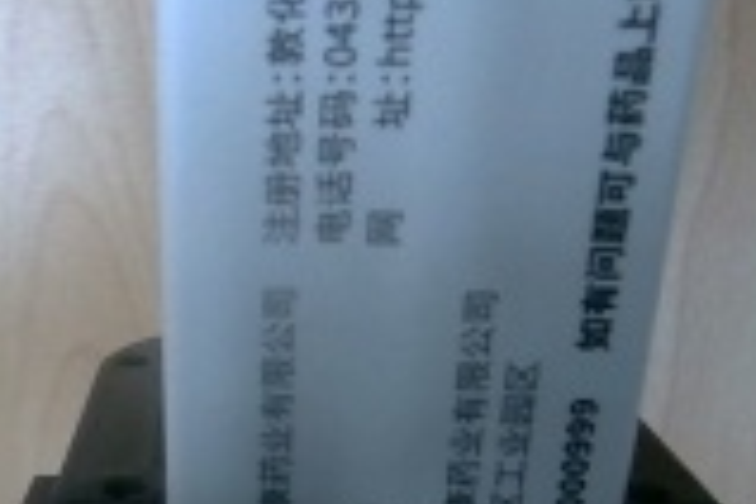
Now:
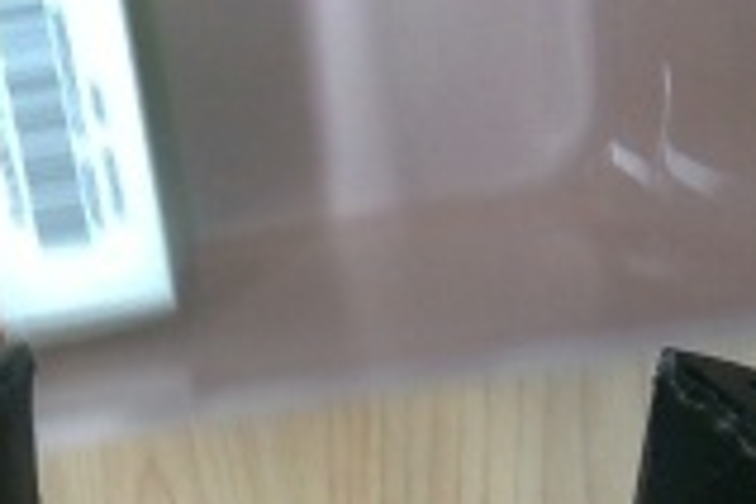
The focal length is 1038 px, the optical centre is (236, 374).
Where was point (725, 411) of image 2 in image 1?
on the gripper
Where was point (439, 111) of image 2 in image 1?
out of view
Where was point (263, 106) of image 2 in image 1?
out of view
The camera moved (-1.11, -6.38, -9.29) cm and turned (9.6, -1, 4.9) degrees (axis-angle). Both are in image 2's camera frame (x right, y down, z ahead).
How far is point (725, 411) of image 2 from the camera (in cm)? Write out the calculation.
In image 1: it moves with the camera, so can't triangulate
Estimated depth ≈ 8.8 cm
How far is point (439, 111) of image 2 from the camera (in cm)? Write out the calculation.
In image 1: out of view, so can't triangulate
Estimated depth ≈ 24.3 cm
